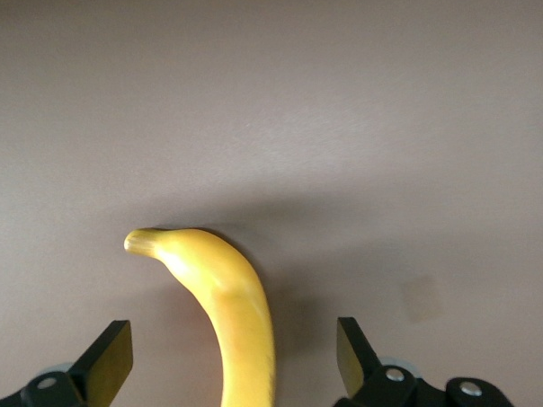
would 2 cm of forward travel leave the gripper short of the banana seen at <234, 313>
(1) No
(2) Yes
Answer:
2
